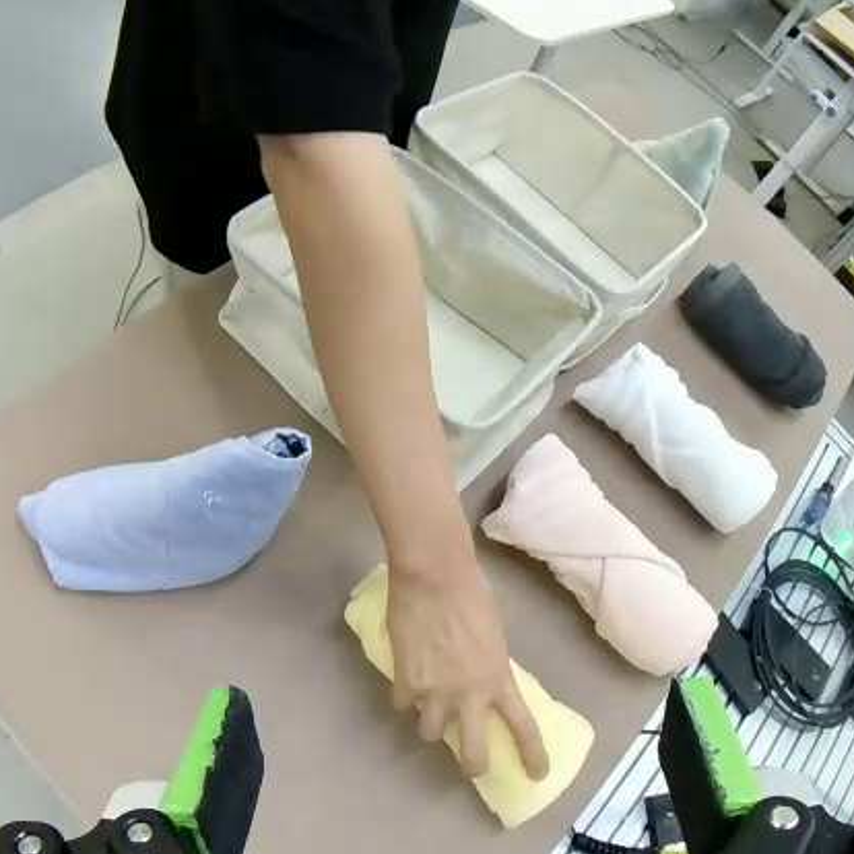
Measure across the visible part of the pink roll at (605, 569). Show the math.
Actual size ≈ 22.6 cm
Edges: (510, 474), (696, 660)
Apparent size = √((696 − 510)² + (660 − 474)²) = 263 px
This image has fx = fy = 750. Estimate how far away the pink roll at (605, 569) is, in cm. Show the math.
Distance = focal length × actual size / apparent size = 750 × 22.6 / 263 = 64.4 cm
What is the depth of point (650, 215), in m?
0.793
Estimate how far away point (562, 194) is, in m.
0.854
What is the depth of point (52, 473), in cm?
56.3
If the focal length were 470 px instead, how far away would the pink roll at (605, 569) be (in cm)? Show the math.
Distance = focal length × actual size / apparent size = 470 × 22.6 / 263 = 40.4 cm
